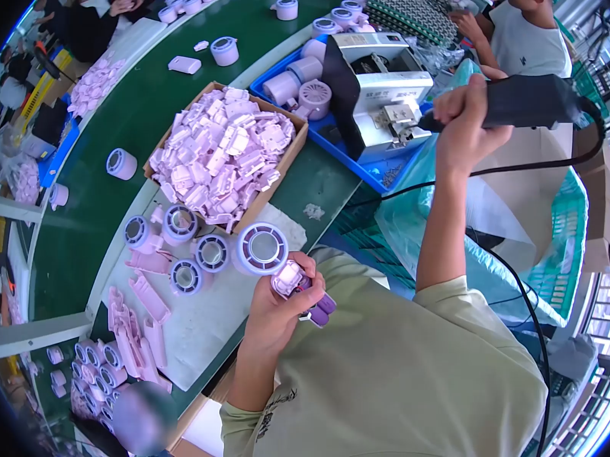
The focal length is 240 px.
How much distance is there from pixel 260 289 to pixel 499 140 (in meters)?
0.306

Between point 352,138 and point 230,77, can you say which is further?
point 230,77

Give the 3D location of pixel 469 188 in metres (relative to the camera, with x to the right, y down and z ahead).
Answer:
(0.497, -0.121, 0.577)

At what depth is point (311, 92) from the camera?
1.128 feet

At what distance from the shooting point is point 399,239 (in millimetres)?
457

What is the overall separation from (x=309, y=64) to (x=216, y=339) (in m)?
0.521

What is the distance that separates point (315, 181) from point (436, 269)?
0.237 m

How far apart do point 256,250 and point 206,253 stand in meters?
0.125

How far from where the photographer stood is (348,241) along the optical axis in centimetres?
110.8

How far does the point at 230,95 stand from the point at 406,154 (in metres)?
0.326

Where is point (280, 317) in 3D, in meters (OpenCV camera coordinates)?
(-0.026, 0.091, 0.229)

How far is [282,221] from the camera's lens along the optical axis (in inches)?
14.71

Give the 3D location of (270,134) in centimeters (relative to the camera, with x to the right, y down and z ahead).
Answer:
(-5.1, -13.4, 31.2)

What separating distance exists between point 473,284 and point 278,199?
1.305 feet

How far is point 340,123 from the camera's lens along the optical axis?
37.0cm

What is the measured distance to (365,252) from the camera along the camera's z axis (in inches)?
44.66

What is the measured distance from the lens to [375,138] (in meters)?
0.308

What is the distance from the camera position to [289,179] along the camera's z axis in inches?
15.28

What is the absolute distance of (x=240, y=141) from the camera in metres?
0.289
